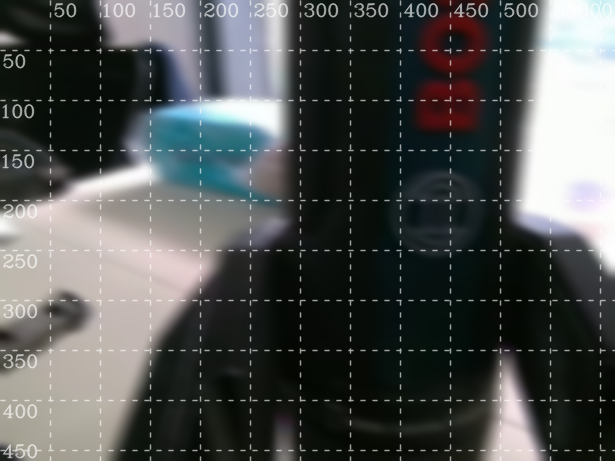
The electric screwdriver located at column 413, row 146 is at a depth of sixty-four millimetres.
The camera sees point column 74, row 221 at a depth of five hundred seventy-two millimetres.
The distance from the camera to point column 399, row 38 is sixty millimetres.
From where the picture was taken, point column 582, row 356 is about sixty millimetres away.
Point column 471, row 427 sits eighty-two millimetres from the camera.
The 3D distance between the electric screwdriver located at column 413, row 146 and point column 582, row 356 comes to thirty-two millimetres.
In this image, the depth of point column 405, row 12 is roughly fifty-nine millimetres.
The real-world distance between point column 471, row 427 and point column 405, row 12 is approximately sixty-three millimetres.
